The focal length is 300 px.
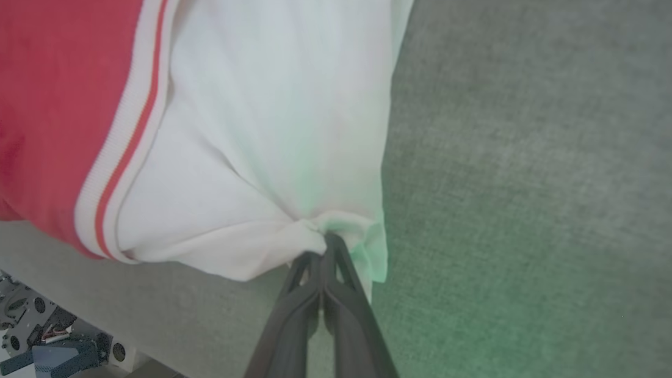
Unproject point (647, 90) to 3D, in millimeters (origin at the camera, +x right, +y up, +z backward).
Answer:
(82, 26, -81)

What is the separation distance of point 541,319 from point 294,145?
93 millimetres

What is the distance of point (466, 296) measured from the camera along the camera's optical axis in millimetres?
99

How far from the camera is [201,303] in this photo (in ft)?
0.409

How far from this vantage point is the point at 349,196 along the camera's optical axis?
98mm

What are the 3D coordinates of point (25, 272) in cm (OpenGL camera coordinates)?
(-17.9, -4.8, -15.5)

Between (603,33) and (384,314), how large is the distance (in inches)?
4.07

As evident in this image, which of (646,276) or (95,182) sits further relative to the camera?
(95,182)

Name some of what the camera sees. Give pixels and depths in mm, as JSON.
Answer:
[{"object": "cloth", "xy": [266, 126], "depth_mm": 100}]

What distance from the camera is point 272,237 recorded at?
0.103m

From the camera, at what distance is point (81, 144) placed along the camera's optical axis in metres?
0.111

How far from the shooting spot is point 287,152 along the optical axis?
0.099m

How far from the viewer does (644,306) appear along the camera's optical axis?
8.7 cm

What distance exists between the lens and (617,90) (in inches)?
3.26

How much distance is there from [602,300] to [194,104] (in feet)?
0.470

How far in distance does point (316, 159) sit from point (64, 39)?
0.383 ft

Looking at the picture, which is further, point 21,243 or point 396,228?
point 21,243
